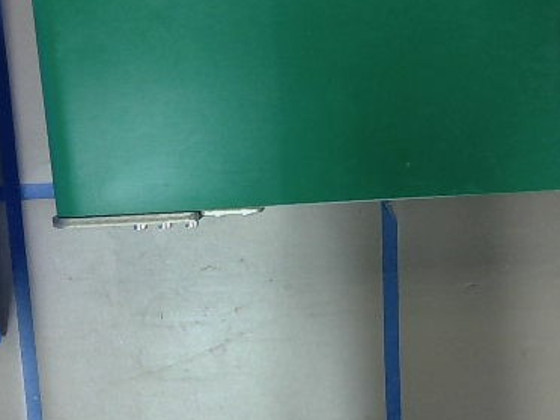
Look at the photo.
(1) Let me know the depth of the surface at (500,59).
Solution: About 36.3 centimeters
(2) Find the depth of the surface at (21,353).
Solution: About 47.5 centimeters
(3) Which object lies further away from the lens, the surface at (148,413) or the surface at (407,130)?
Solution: The surface at (148,413)
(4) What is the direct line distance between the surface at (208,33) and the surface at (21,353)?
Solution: About 25.2 centimeters
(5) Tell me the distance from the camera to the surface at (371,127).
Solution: About 37.1 centimeters
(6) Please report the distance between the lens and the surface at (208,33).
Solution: About 37.1 centimeters
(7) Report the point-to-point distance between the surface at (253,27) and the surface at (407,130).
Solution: About 9.7 centimeters
